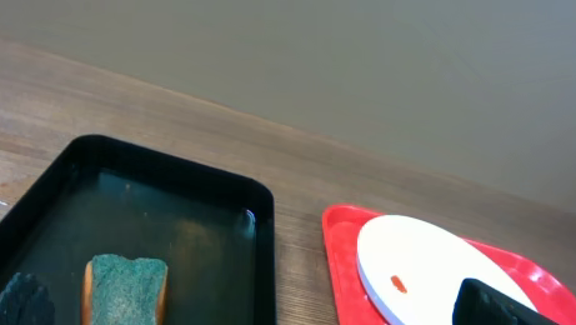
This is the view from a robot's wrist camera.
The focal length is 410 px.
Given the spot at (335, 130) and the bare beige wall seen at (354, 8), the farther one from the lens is the spot at (335, 130).
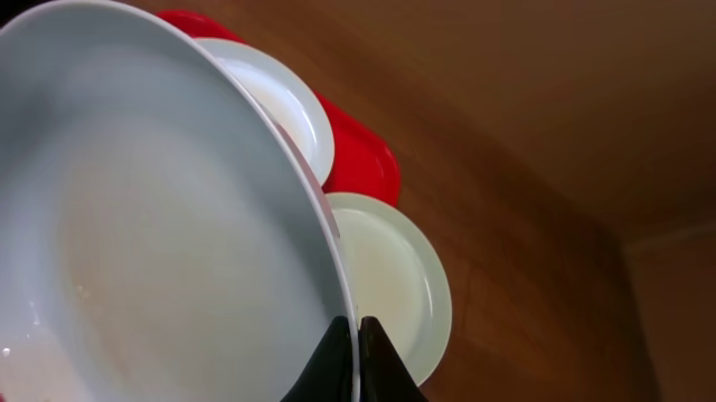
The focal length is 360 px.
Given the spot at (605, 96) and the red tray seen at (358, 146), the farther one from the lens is the spot at (605, 96).
